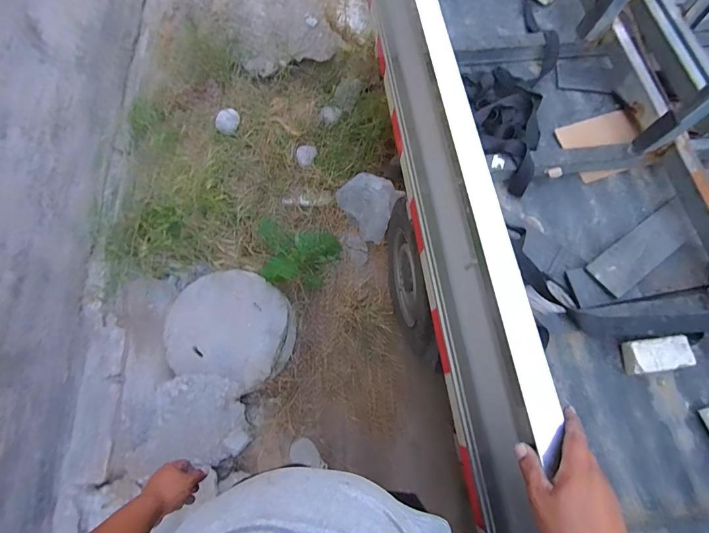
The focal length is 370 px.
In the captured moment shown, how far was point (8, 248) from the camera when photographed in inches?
38.91

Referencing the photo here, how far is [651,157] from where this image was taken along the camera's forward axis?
39.60 inches

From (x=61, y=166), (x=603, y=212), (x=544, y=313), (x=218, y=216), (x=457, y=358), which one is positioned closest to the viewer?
(x=457, y=358)

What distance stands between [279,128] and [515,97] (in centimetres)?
107.8

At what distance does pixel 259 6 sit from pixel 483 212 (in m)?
1.712

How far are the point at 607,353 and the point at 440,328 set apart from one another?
401 mm

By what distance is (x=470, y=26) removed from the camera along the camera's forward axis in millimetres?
1194

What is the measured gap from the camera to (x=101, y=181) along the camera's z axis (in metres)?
1.380

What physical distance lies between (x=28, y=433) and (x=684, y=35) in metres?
2.219

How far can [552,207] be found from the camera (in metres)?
1.003

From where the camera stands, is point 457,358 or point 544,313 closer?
point 457,358

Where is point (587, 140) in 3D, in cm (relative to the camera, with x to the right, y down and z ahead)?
(64.6, -35.0, 102.3)

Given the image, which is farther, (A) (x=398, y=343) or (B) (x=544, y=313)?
(A) (x=398, y=343)

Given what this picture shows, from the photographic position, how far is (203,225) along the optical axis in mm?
1420

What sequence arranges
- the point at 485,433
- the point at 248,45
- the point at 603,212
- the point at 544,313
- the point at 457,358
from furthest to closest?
the point at 248,45, the point at 603,212, the point at 544,313, the point at 457,358, the point at 485,433

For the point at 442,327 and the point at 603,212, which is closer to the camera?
the point at 442,327

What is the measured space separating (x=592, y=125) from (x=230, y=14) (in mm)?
1623

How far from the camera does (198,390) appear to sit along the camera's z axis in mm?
1226

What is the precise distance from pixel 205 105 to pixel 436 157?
4.564 feet

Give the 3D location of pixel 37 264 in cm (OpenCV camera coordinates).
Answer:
(-92.6, -0.5, 108.0)

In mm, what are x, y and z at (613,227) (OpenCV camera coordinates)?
(681, -101, 970)

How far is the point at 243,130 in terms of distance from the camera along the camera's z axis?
1.715 metres

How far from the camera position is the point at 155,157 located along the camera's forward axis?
1.527 meters
